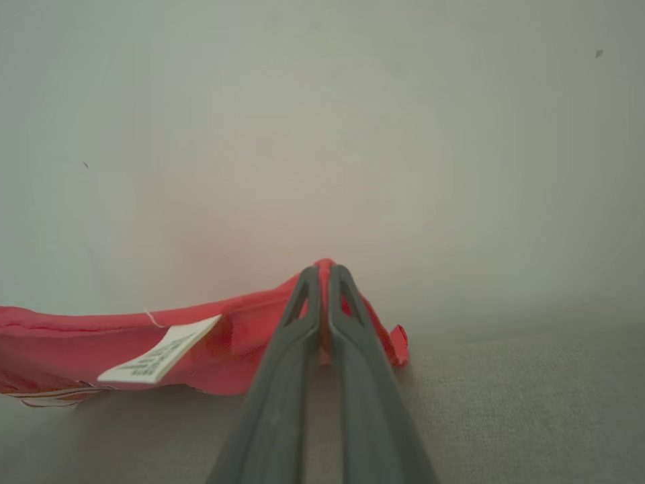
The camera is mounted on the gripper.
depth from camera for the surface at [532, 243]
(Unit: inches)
13.9
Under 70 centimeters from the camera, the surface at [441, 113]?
Yes
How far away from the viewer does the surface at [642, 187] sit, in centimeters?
30.7
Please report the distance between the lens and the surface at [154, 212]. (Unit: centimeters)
45.7
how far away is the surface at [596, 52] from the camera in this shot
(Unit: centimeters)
28.3
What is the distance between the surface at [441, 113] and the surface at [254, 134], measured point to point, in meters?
0.203
